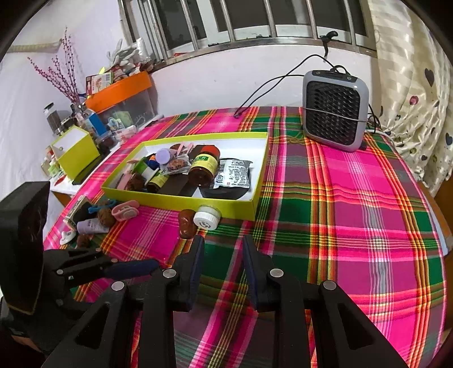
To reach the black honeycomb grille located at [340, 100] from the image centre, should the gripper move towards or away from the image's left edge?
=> Away from
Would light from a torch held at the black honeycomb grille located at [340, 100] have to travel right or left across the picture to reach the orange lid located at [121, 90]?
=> Left
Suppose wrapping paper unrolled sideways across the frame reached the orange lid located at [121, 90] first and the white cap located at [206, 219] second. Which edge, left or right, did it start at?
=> Left
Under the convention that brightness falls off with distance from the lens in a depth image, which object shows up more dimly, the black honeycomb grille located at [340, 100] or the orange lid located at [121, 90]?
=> The orange lid
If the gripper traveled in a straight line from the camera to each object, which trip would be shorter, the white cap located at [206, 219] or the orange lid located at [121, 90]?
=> The white cap
